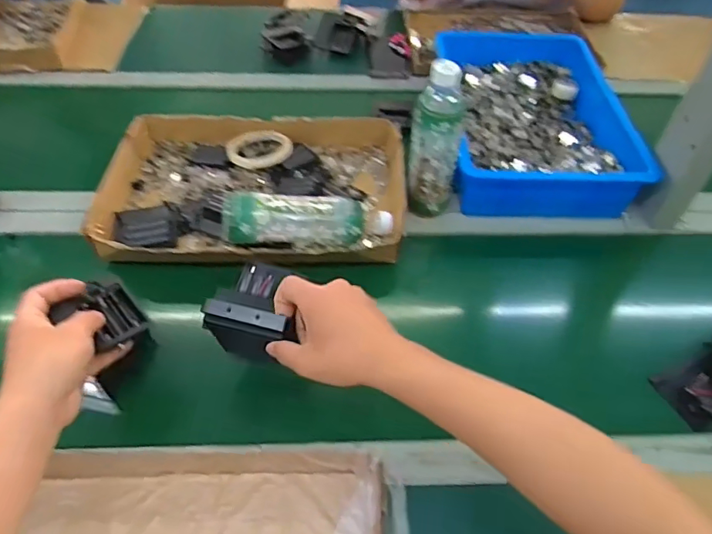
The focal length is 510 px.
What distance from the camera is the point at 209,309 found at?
49.5 centimetres

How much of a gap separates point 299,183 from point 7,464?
0.51 meters

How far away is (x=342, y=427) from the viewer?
0.61 meters

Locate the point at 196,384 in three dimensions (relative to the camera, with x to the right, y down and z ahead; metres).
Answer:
(-0.196, 0.145, 0.635)

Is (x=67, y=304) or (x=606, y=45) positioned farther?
(x=606, y=45)

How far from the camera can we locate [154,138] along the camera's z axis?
0.85 meters

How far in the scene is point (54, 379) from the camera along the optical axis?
424mm

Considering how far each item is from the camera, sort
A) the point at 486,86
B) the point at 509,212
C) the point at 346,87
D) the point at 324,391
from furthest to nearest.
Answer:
the point at 346,87
the point at 486,86
the point at 509,212
the point at 324,391

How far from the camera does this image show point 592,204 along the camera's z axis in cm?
74.8

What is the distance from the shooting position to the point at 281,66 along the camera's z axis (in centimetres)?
108.0

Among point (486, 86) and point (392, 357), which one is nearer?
point (392, 357)

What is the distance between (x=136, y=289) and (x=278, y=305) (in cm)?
33.4

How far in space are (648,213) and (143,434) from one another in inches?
29.60

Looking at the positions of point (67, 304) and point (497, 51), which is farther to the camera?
point (497, 51)

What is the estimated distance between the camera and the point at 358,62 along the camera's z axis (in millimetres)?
1077

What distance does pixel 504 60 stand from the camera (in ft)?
3.18

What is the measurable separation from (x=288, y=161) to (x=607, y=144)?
1.657 ft

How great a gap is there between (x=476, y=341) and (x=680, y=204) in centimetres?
80.2

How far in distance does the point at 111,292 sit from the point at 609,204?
2.222ft

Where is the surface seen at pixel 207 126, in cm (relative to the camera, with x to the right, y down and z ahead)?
(-24.5, -23.2, 85.4)

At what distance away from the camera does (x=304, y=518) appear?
1.568ft

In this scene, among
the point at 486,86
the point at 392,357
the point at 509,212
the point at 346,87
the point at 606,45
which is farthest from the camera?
the point at 606,45

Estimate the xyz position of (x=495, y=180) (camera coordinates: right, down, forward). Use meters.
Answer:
(0.193, -0.118, 0.695)
